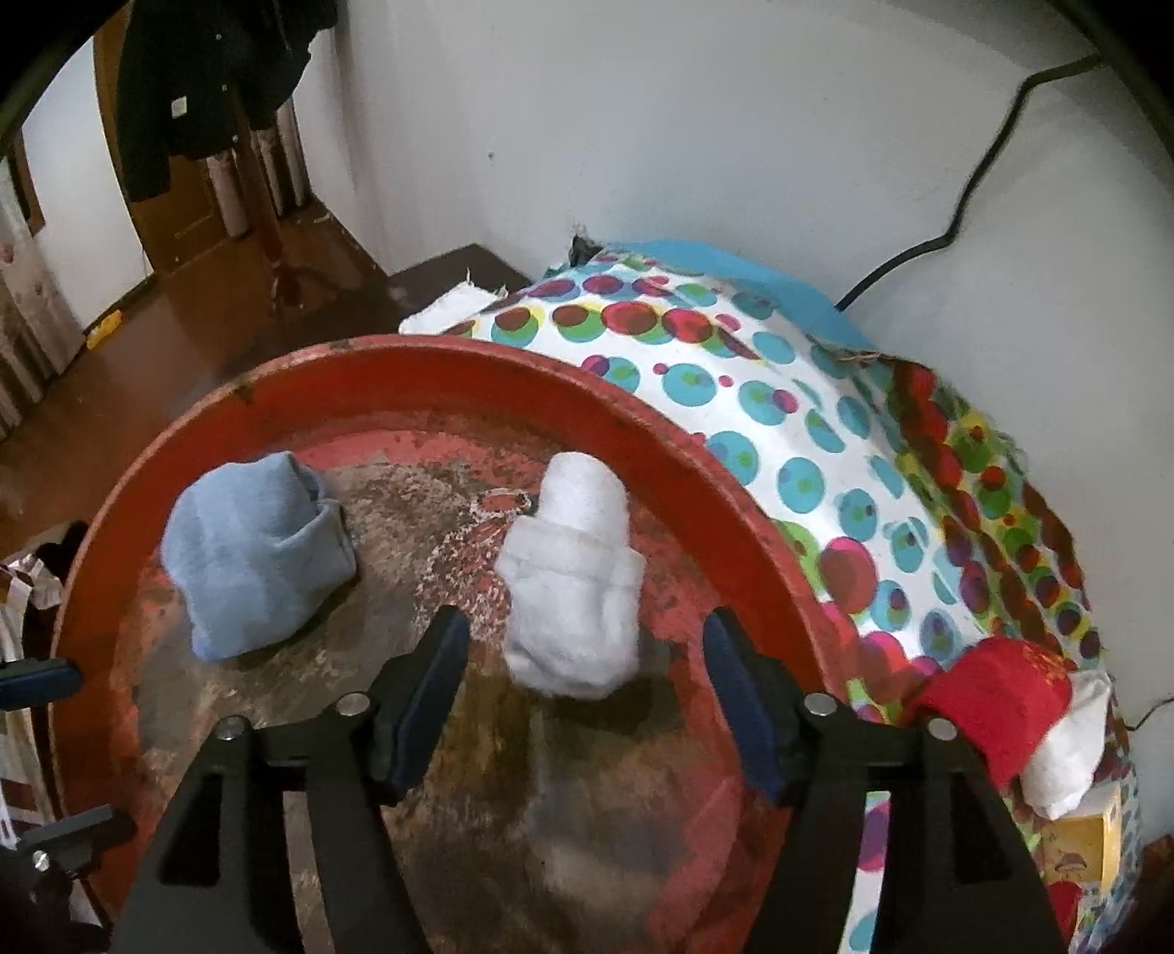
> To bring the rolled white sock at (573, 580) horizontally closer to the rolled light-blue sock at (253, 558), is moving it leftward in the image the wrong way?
no
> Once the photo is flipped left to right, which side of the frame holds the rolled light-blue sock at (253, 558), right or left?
right
